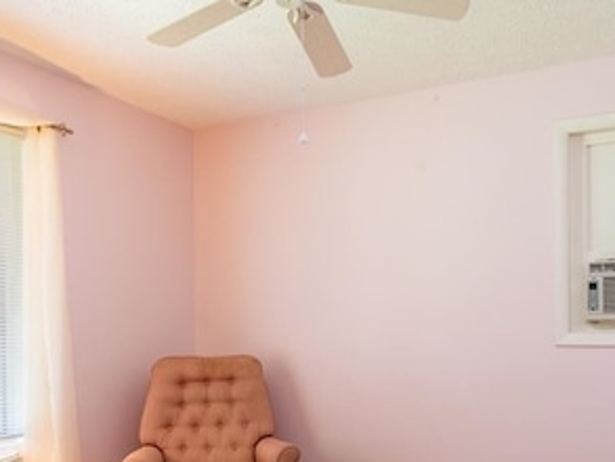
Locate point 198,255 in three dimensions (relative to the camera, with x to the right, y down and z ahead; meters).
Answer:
(-0.67, 0.18, 4.02)

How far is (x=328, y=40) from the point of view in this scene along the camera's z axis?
195cm

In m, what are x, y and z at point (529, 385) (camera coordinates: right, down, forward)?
(1.12, 0.77, 2.76)

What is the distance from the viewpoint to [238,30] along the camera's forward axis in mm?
2749

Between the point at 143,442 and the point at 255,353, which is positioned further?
the point at 255,353

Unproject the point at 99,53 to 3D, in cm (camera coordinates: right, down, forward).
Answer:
(-91, -78, 308)

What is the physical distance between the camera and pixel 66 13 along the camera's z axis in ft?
8.94

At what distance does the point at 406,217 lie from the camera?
326cm

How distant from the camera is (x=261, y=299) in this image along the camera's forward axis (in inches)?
147

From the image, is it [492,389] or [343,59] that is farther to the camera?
[492,389]

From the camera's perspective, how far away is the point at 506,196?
296cm

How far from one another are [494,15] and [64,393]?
8.45 ft

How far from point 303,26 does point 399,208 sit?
157 centimetres

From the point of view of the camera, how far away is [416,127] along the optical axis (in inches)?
130

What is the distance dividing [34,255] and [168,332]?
38.4 inches

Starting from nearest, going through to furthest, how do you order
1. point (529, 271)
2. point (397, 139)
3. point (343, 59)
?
1. point (343, 59)
2. point (529, 271)
3. point (397, 139)

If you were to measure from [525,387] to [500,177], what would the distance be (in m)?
1.08

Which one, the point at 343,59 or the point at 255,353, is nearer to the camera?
the point at 343,59

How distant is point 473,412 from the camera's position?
2.90 metres

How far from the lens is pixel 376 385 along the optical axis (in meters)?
3.23

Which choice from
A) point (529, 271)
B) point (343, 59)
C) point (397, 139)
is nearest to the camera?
point (343, 59)

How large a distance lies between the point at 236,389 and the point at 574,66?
2414mm

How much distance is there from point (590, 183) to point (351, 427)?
1.85 m
